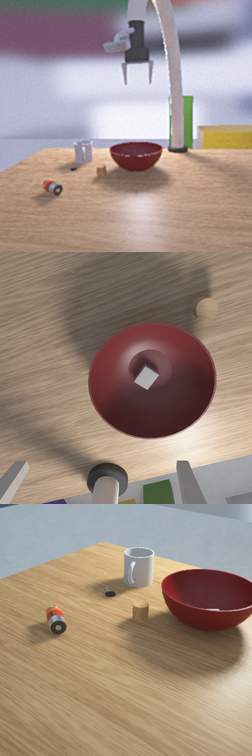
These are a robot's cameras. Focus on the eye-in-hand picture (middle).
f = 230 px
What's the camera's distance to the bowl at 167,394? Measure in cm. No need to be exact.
42 centimeters.
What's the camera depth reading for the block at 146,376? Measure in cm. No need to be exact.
40 centimeters.
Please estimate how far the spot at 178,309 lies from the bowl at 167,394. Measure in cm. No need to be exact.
15 centimeters.
